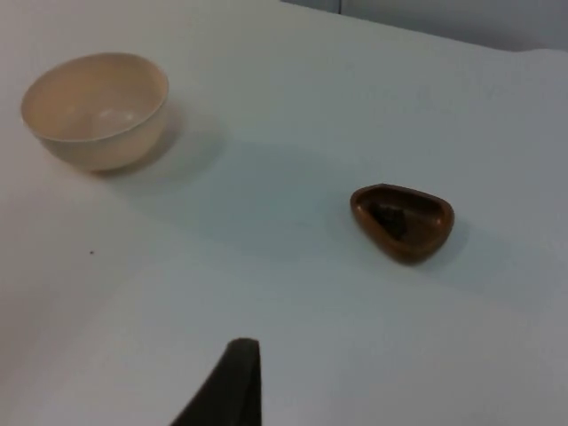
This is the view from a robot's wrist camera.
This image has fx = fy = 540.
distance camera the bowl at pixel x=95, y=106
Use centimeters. 61.0 cm
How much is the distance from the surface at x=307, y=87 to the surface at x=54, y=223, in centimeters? 32.6 cm
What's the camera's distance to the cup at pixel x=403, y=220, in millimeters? 499 mm
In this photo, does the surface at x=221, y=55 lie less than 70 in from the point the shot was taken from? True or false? true
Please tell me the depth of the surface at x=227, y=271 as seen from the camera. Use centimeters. 48.0 cm
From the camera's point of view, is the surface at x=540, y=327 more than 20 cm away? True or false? true
